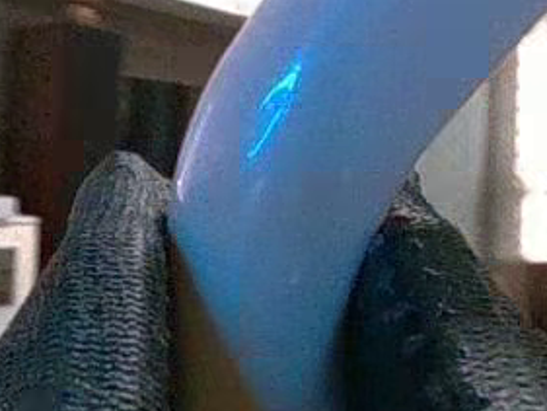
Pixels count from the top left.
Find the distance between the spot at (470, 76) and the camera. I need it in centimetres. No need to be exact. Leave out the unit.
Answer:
8
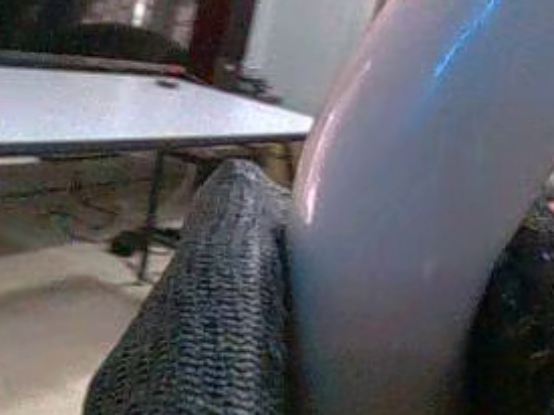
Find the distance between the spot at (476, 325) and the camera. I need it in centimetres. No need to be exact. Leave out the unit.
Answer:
8
